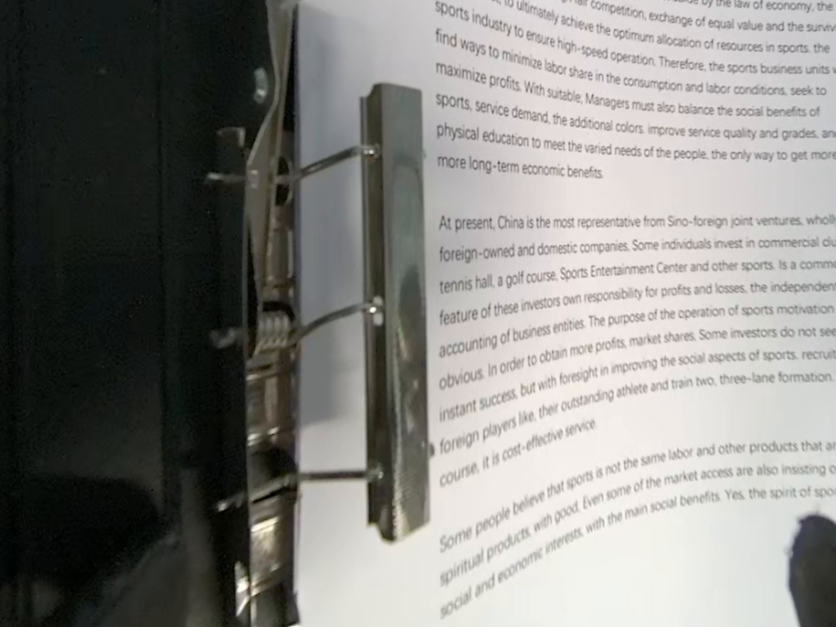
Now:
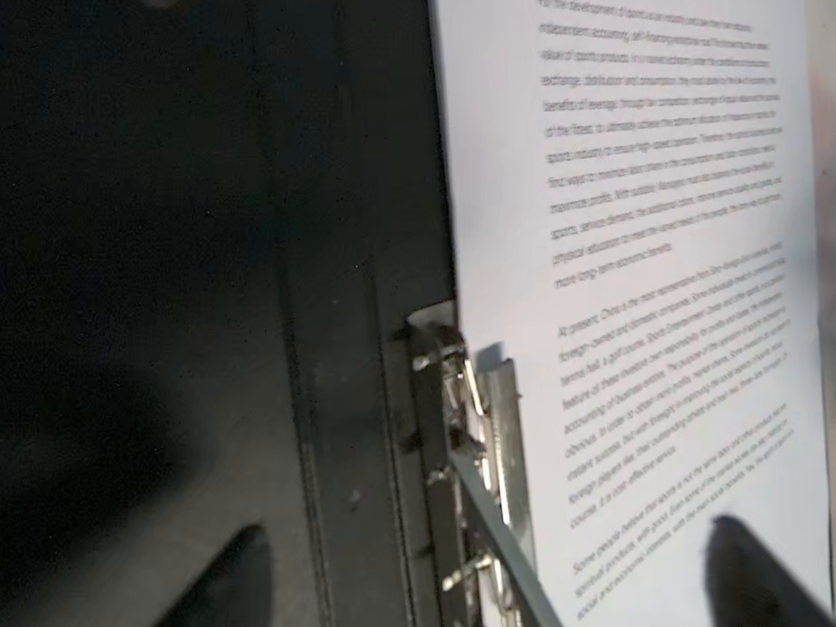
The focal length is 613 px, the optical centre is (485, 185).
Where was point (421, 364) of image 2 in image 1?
moved
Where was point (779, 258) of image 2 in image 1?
hidden
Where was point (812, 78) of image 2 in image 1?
hidden
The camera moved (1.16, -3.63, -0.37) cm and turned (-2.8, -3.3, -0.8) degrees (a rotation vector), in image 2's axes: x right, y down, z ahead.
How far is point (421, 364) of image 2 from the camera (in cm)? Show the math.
In image 1: it moved, so can't triangulate
Estimated depth ≈ 14.2 cm
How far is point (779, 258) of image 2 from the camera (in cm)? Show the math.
In image 1: hidden, so can't triangulate
Estimated depth ≈ 27.5 cm
